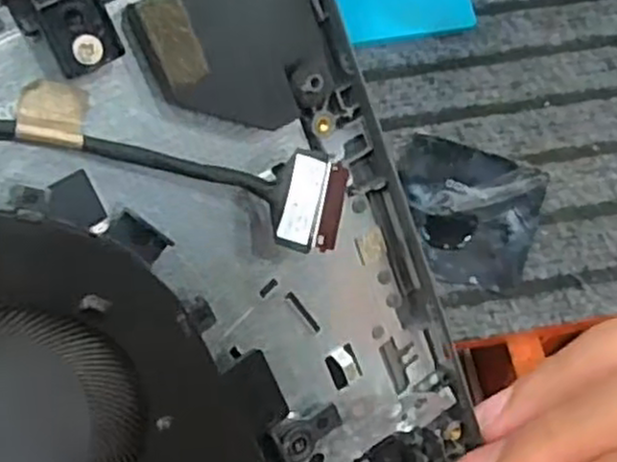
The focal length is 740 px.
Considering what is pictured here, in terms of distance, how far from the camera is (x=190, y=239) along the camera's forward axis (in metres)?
0.13

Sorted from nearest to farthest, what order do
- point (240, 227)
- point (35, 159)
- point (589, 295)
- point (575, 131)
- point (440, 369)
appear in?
point (35, 159) → point (240, 227) → point (440, 369) → point (589, 295) → point (575, 131)

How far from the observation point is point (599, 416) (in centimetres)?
15.2

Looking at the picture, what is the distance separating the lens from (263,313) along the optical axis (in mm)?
145

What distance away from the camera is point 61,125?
0.12 metres

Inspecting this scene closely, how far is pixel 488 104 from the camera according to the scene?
421 mm

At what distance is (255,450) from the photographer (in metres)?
0.14

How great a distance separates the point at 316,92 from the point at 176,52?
27 millimetres

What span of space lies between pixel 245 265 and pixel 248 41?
1.64 inches

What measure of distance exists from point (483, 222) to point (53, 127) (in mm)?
300

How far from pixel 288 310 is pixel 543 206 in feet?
0.90

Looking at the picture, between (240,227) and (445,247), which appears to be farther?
(445,247)

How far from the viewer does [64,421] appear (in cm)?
12.3

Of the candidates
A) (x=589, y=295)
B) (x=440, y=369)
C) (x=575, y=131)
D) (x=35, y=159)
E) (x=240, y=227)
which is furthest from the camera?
(x=575, y=131)

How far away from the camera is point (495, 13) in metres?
0.45

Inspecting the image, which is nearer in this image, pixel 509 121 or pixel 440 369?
pixel 440 369

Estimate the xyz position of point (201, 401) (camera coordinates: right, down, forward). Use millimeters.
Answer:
(-19, 31, 133)

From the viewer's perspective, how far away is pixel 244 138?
5.33 inches

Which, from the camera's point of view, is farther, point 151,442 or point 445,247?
point 445,247

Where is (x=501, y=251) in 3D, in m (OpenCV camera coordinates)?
(0.098, 0.011, 0.380)

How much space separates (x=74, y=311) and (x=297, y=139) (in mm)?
51

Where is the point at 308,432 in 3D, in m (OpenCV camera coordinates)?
(0.000, 0.041, 0.150)

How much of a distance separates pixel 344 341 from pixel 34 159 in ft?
0.24
